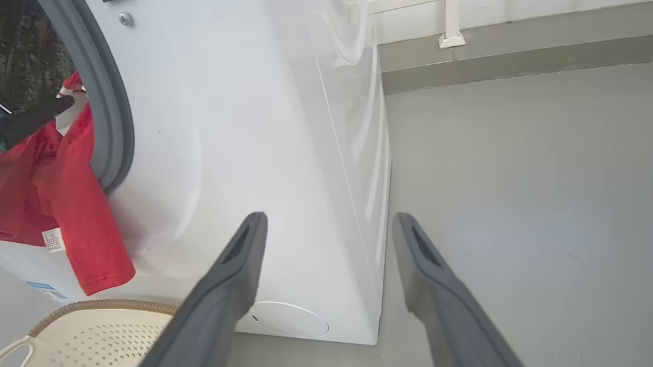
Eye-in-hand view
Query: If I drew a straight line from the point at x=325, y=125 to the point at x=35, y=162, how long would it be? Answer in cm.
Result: Roughly 33.6 centimeters
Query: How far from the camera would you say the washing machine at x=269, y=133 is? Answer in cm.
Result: Roughly 19.2 centimeters
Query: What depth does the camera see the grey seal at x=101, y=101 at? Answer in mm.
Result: Roughly 219 millimeters
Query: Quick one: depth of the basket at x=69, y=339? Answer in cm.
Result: Roughly 42.8 centimeters
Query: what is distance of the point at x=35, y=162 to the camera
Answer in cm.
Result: Roughly 32.7 centimeters
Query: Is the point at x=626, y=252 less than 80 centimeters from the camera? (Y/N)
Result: Y
